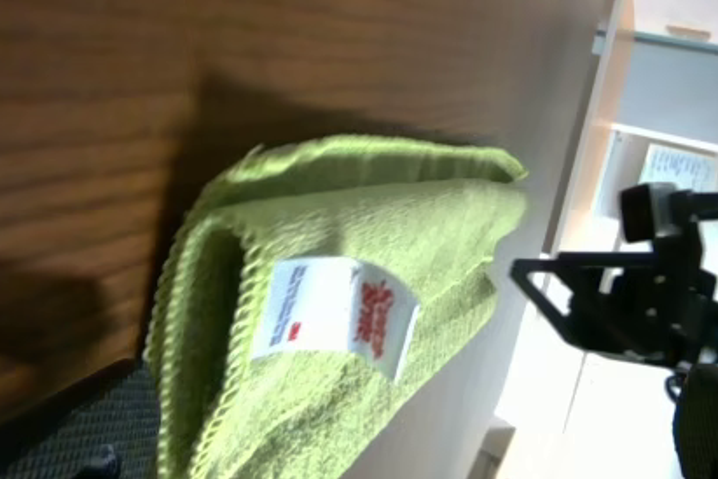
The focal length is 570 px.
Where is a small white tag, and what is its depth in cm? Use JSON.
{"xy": [343, 308], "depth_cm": 13.7}
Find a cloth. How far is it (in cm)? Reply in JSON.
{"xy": [404, 205], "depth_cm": 17.9}
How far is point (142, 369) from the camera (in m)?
0.092
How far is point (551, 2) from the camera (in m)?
0.445
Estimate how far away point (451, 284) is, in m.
0.301
